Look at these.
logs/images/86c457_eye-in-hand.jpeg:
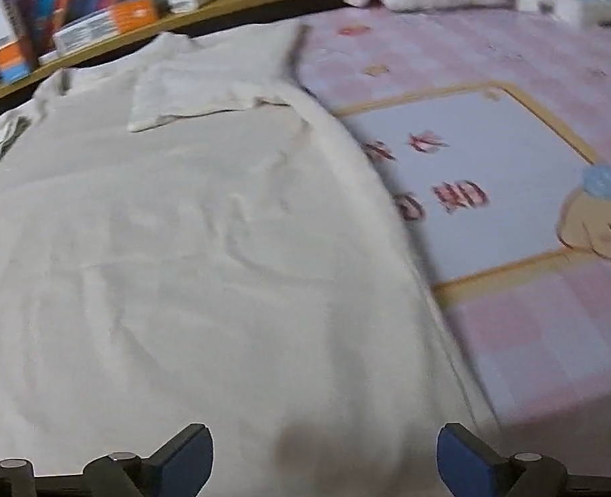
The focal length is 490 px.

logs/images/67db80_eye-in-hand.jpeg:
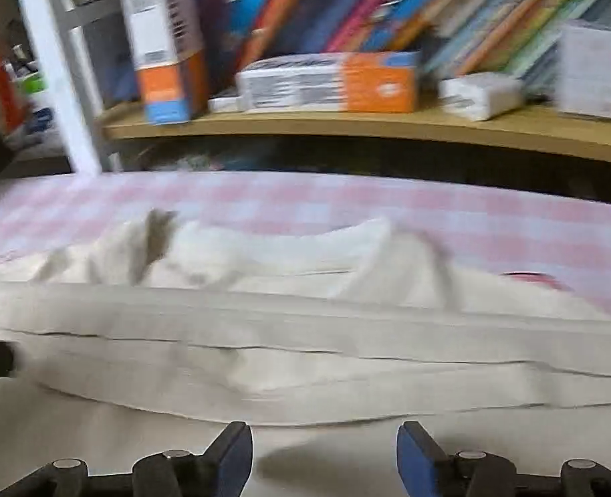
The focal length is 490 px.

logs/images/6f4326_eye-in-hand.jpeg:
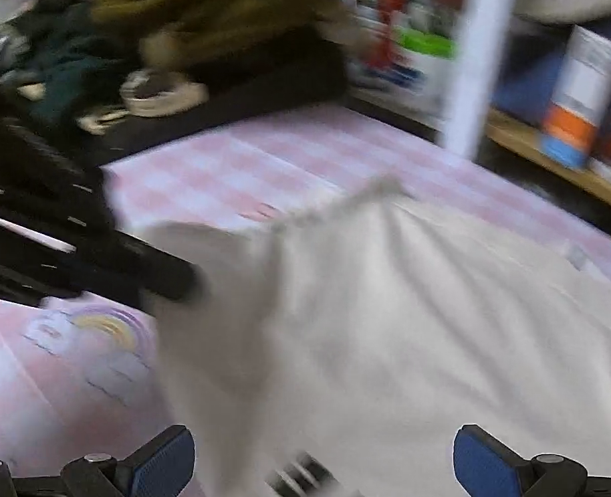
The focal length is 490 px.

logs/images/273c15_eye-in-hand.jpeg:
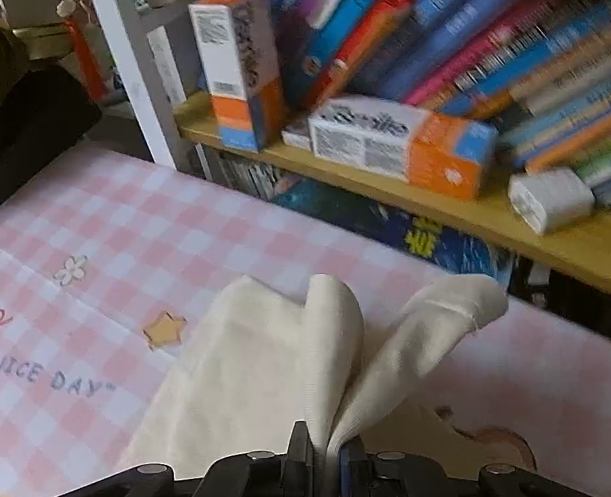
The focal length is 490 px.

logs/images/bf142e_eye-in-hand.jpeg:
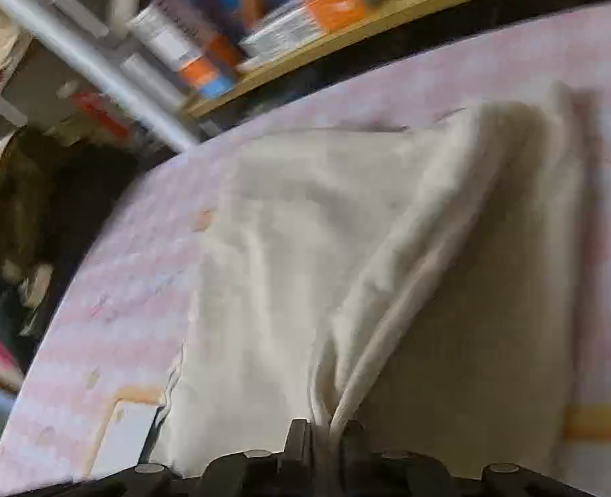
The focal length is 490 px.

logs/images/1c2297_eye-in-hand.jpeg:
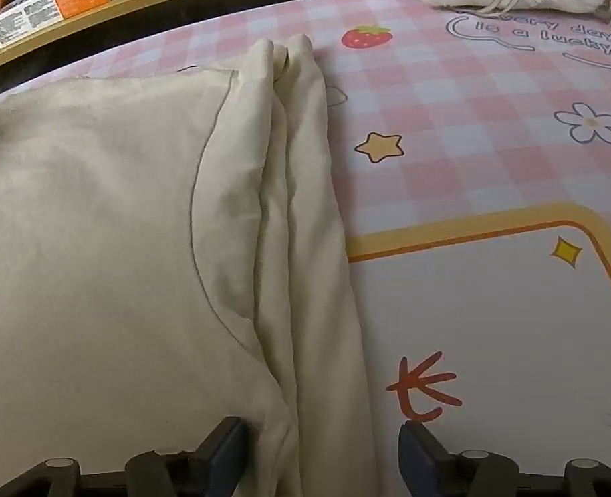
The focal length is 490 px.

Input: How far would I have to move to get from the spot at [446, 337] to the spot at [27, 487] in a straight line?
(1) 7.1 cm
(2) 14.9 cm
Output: 2
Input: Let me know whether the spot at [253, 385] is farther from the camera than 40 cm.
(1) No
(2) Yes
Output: 1
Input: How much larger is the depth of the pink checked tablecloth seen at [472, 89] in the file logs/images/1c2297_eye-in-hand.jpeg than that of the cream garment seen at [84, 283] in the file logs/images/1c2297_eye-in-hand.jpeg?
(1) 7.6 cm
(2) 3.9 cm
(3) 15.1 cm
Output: 1
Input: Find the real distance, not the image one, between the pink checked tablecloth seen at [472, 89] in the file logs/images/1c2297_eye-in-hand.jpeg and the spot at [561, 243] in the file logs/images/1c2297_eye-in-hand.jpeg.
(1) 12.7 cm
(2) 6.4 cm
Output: 1
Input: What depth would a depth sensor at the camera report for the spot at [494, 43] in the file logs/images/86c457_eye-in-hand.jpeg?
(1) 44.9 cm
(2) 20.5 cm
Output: 1
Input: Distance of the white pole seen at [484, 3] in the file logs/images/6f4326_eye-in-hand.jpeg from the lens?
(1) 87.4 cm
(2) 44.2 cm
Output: 2
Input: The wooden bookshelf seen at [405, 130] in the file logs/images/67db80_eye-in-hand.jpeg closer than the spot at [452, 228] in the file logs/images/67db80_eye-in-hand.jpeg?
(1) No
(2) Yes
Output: 1
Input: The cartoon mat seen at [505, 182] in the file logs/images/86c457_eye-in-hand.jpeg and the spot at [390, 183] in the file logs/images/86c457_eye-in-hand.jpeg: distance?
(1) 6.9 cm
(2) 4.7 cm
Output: 1
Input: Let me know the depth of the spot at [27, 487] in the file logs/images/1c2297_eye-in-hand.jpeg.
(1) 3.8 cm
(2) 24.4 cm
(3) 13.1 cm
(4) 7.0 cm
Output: 4
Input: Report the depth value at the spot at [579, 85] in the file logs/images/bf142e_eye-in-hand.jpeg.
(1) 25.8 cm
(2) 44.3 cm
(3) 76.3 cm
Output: 1
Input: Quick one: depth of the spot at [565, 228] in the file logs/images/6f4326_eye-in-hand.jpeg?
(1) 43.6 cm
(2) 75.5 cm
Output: 1
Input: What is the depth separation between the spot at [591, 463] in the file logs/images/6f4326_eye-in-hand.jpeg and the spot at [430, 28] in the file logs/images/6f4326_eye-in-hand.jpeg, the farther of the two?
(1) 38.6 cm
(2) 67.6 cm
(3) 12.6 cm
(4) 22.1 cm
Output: 1
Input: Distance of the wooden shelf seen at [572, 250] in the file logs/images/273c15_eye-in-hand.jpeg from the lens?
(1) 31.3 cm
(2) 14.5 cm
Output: 1
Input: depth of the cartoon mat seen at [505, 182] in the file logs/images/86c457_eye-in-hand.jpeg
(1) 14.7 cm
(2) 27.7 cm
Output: 2
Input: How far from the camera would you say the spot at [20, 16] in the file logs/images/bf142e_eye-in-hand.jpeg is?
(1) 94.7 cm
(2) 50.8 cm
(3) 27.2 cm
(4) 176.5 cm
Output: 2
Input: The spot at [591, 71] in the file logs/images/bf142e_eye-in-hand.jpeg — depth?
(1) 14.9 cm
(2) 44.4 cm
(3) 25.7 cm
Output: 3
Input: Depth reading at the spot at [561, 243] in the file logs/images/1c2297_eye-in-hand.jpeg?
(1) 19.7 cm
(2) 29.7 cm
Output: 1
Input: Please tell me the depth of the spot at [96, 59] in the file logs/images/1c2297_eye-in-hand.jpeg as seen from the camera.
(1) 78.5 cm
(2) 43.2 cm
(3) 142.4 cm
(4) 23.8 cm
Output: 2
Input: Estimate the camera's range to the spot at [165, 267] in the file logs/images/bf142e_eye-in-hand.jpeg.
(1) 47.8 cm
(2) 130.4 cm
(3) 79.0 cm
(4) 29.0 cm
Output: 1
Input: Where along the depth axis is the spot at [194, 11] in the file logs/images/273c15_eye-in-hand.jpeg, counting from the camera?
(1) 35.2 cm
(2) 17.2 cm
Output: 1
